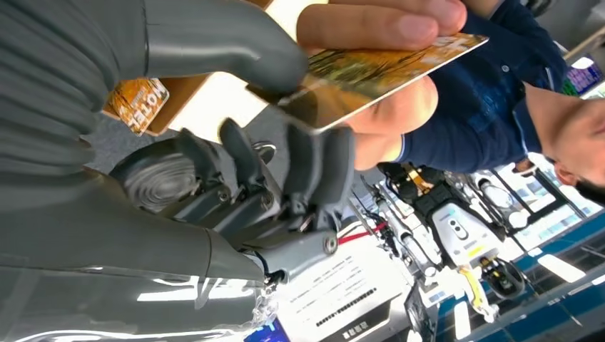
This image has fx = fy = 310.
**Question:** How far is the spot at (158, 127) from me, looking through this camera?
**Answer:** 0.241 m.

